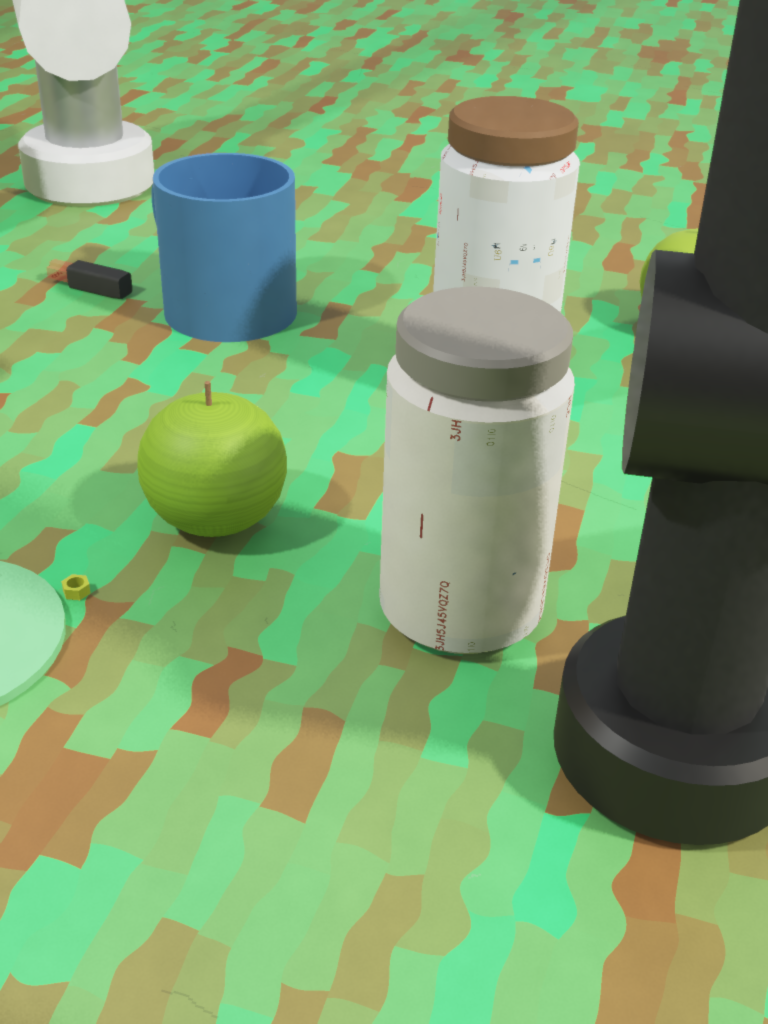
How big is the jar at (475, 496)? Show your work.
Actual size ≈ 13.2 cm
Edges: (470, 653), (483, 287)
Apparent size = sqrt((483 - 470)^2 + (653 - 287)^2) = 366 px
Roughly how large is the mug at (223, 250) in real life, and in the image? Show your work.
Actual size ≈ 10.8 cm
Edges: (222, 153), (225, 341)
Apparent size = sqrt((225 - 222)^2 + (341 - 153)^2) = 188 px
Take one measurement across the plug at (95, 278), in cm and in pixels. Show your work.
Actual size ≈ 5.4 cm
Edges: (46, 267), (132, 287)
Apparent size = sqrt((132 - 46)^2 + (287 - 267)^2) = 88 px
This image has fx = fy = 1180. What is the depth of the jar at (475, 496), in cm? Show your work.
Depth = focal length * actual size / apparent size = 1180 * 13.2 / 366 = 42.6 cm
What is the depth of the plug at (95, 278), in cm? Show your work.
Depth = focal length * actual size / apparent size = 1180 * 5.4 / 88 = 72.4 cm
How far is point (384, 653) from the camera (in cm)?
44.3
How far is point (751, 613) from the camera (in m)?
0.34
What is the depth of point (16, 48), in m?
1.13
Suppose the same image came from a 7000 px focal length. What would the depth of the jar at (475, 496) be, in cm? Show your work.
Depth = focal length * actual size / apparent size = 7000 * 13.2 / 366 = 252.5 cm
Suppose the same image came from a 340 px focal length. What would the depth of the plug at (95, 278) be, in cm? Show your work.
Depth = focal length * actual size / apparent size = 340 * 5.4 / 88 = 20.9 cm
